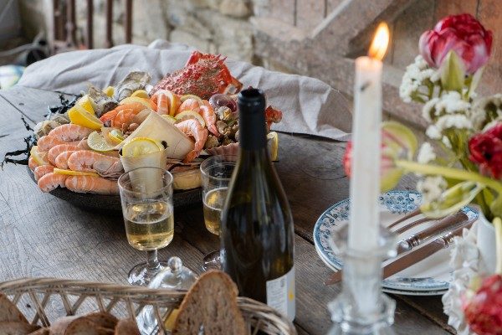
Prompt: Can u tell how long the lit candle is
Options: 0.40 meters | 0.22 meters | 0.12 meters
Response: 0.22 meters

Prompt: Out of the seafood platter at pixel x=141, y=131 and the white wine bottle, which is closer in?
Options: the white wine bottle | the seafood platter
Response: the white wine bottle

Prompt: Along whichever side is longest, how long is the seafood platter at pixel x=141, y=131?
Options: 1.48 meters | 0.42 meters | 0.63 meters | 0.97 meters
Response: 0.42 meters

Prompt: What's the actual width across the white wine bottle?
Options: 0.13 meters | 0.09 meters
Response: 0.09 meters

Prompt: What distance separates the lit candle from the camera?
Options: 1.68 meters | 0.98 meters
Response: 0.98 meters

